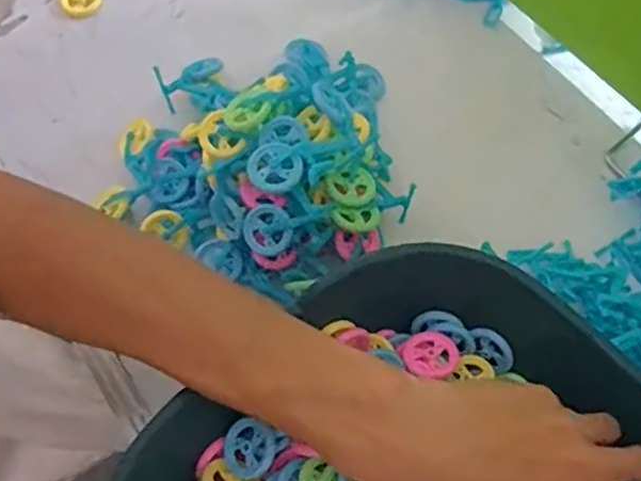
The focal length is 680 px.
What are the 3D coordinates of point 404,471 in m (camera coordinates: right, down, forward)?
(0.036, 0.097, 0.279)

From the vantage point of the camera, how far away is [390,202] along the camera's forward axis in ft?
1.359

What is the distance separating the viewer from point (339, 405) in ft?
0.934

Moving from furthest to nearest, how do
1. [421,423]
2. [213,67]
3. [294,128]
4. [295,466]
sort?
1. [213,67]
2. [294,128]
3. [295,466]
4. [421,423]

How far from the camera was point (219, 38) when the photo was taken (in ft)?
1.748

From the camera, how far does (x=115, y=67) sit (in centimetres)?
52.1

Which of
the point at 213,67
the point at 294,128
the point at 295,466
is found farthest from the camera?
the point at 213,67

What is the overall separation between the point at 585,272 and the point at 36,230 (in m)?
0.309

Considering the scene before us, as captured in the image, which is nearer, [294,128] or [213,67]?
[294,128]

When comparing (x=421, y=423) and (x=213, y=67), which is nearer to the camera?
(x=421, y=423)

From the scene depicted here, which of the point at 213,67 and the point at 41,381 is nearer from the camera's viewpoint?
the point at 41,381

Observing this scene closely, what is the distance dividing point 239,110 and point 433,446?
22.2 centimetres

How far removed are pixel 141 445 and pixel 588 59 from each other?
693mm

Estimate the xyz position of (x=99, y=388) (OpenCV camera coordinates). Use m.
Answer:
(-0.135, 0.092, 0.429)

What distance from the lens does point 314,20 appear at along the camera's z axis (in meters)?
0.536

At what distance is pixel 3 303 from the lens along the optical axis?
0.312 m

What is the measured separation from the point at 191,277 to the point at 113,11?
0.329 meters

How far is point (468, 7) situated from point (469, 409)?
0.362 meters

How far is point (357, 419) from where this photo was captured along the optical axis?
0.283m

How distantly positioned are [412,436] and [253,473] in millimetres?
90

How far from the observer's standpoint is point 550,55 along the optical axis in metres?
0.510

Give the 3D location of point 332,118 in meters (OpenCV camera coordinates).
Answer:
(0.008, -0.068, 0.389)

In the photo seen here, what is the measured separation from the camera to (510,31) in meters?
0.521
